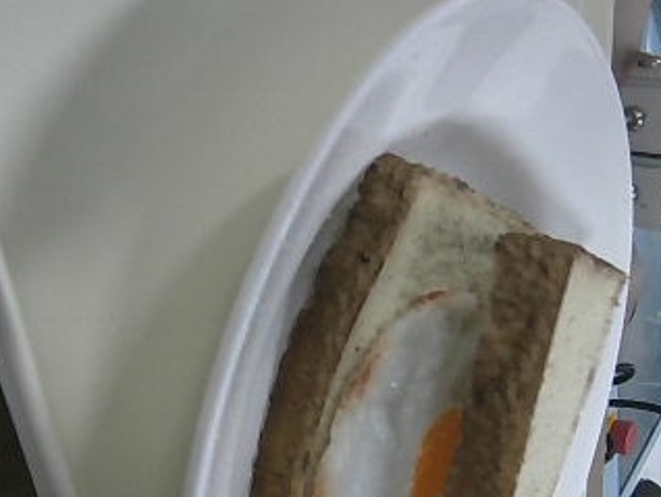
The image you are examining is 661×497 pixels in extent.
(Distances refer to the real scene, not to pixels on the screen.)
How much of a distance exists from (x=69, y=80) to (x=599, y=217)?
19.0 cm

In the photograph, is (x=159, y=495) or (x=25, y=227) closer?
(x=25, y=227)

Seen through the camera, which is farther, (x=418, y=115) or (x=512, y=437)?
(x=418, y=115)

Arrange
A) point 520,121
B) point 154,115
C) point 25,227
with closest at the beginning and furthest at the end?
point 25,227 → point 154,115 → point 520,121

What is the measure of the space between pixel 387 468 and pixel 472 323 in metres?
0.040

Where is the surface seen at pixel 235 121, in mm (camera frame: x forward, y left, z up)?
(198, 19, 25)

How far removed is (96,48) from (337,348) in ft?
0.260

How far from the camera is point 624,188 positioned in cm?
30.5

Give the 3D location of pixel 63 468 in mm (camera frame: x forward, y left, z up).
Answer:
(165, 46, -38)

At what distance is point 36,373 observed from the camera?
0.156 m

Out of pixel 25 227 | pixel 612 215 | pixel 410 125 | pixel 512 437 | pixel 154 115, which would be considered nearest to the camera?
pixel 25 227

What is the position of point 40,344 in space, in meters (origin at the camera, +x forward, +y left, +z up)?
(0.163, 0.049, -0.016)

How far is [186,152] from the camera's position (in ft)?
0.612

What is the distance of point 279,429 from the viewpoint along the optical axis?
20.8cm

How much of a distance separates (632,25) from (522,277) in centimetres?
22.9

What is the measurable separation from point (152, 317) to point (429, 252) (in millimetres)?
66

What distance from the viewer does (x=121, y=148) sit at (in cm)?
17.3

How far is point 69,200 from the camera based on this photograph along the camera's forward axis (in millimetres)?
164

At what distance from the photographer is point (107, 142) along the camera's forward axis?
0.556 ft

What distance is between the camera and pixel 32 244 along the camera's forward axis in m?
0.159

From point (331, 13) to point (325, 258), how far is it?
55 mm

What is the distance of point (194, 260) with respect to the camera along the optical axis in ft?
0.633

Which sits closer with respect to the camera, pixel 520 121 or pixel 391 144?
pixel 391 144
